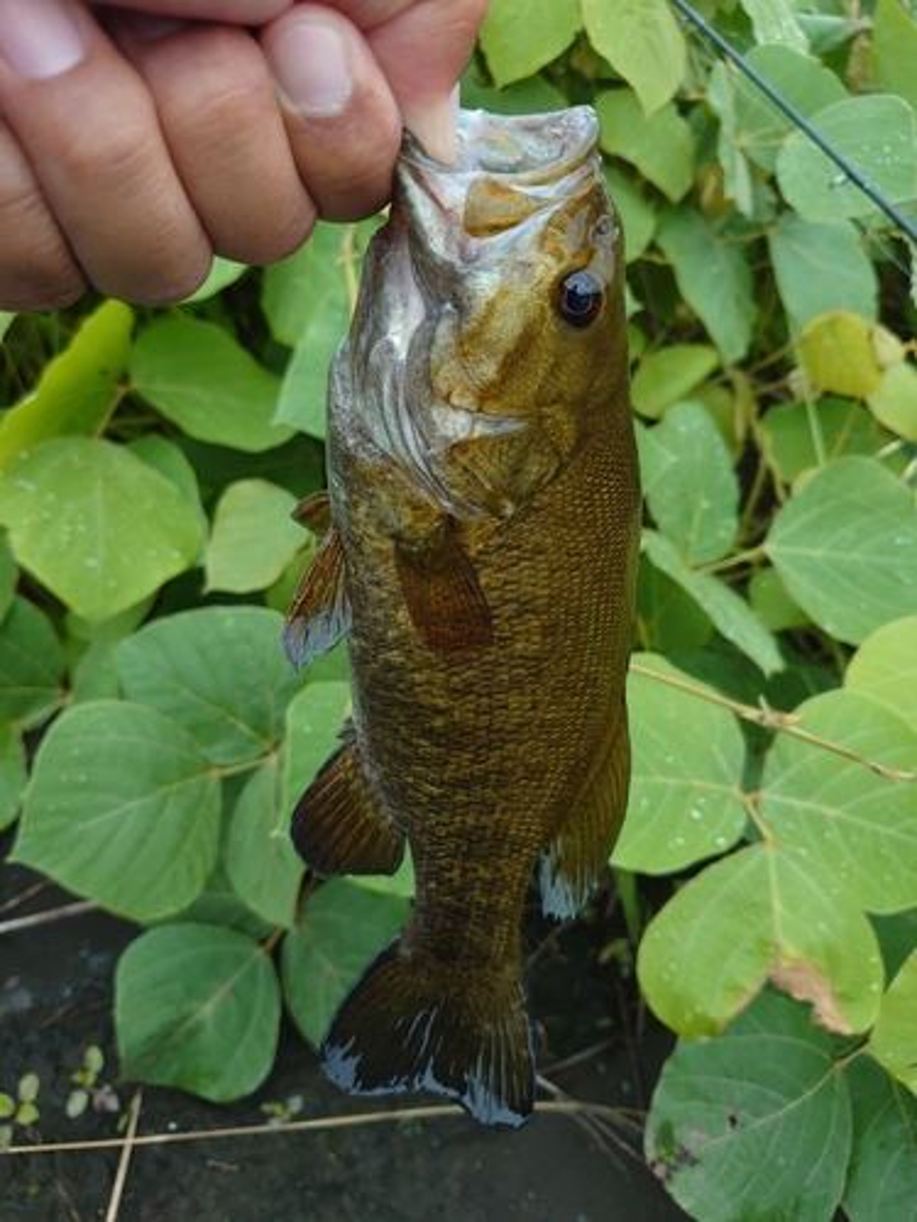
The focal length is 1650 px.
How far off is the green leaf at [761, 944] from whoever took this picture?
a. 0.390 m b. 0.649 m
a.
